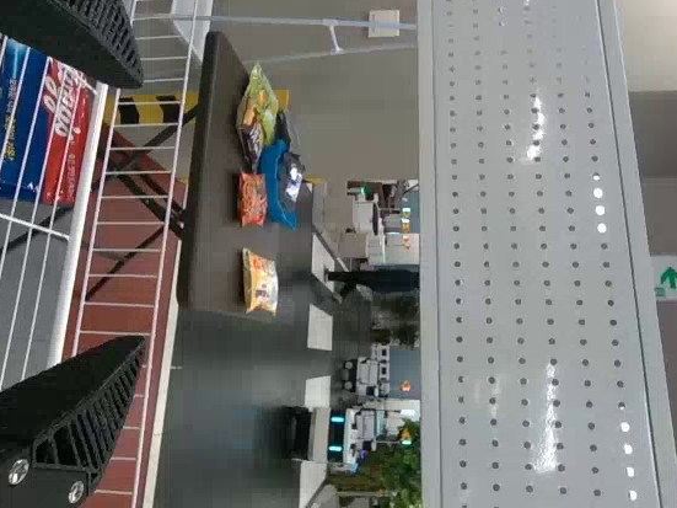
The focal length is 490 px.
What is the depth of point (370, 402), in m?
8.329
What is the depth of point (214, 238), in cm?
128.9
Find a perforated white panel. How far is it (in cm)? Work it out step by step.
Location: (527, 226)
Edge pixels: (420, 222), (644, 210)
Apparent size = √((644 − 420)² + (222 − 210)²) = 224 px
Physical size ≈ 19.3 cm
Depth = focal length × physical size ÷ apparent size = 490 × 19.3 ÷ 224 = 42.2 cm
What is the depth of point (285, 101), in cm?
181.3
